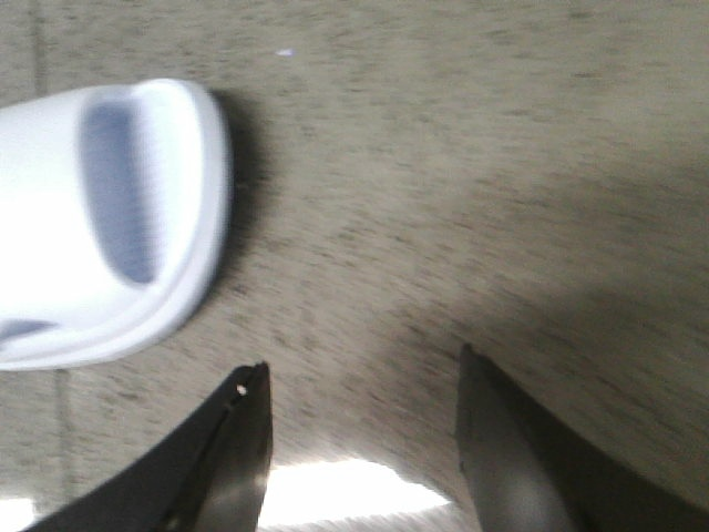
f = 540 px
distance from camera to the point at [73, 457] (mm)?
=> Roughly 224 millimetres.
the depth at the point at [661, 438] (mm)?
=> Roughly 175 millimetres.
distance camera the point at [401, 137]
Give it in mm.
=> Roughly 218 millimetres.
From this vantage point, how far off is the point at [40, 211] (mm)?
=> Roughly 196 millimetres.
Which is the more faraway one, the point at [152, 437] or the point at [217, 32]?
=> The point at [217, 32].
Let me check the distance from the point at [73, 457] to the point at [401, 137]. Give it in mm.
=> Roughly 186 millimetres.
